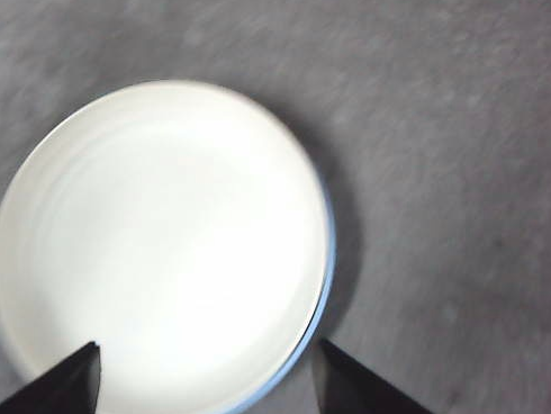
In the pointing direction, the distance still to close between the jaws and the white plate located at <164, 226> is 19.3cm.
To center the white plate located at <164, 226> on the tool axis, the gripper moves 2.6cm to the left and 3.7cm down.
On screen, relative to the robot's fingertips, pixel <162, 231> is higher.
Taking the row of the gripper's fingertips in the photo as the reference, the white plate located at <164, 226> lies above it.
